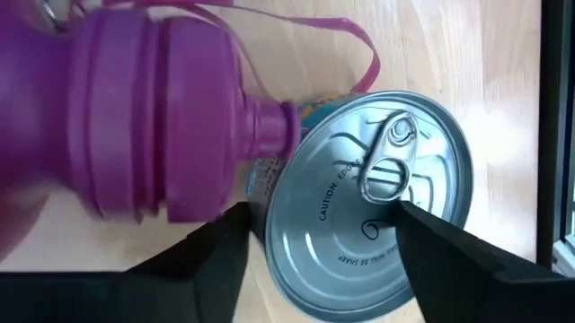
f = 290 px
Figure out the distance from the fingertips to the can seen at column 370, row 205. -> 2 cm.
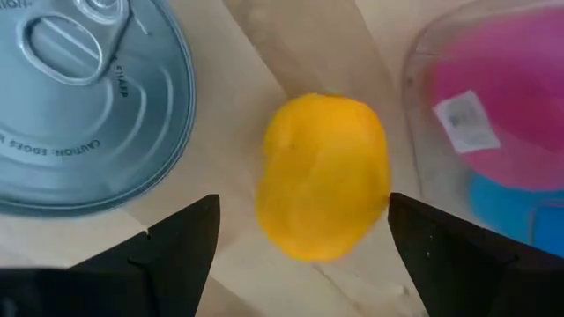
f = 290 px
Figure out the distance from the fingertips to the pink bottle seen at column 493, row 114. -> 9 cm.
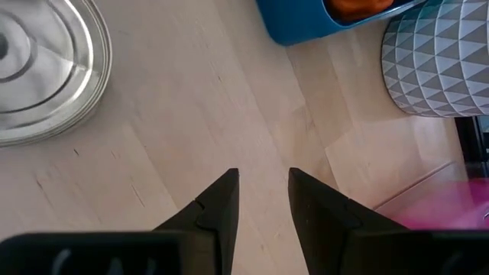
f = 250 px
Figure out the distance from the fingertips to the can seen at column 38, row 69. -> 14 cm.
